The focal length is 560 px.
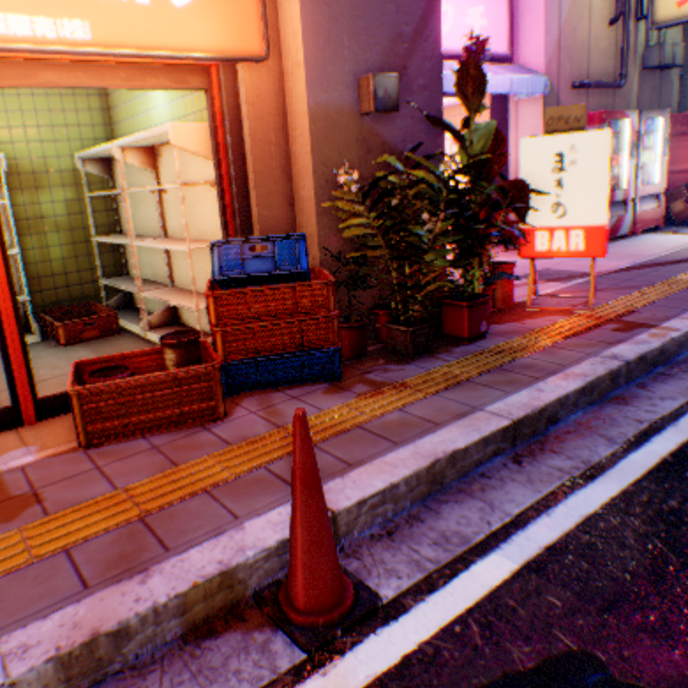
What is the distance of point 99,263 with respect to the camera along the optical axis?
6.66 meters

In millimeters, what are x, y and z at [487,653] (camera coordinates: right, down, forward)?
(504, 1106, 2145)

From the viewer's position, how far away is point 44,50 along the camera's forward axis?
327 cm

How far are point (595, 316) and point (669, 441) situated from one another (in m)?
2.10

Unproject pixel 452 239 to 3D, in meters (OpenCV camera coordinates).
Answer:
(0.80, -0.80, 4.29)

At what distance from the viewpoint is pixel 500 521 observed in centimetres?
288

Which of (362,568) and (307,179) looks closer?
(362,568)

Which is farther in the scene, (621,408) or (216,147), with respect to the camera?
(216,147)

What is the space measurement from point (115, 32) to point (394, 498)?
3.40 meters

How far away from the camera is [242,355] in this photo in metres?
4.05

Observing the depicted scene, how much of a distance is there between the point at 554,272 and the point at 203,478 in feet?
20.0

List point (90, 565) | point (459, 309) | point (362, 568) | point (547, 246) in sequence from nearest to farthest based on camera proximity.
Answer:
point (90, 565) → point (362, 568) → point (459, 309) → point (547, 246)

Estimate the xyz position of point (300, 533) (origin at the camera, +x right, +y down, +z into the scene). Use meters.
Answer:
(-0.18, 0.73, 2.22)

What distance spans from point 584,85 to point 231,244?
8.61 meters

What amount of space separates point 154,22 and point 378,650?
394cm

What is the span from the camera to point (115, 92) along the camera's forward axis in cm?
621

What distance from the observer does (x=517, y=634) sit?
223 cm

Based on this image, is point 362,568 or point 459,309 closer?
point 362,568

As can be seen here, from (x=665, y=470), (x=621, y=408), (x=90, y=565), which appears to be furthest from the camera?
(x=621, y=408)

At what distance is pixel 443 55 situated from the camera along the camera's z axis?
8.47 m

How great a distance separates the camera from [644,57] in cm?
1110

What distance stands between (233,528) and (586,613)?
1.46 metres

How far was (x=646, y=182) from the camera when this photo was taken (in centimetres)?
1048
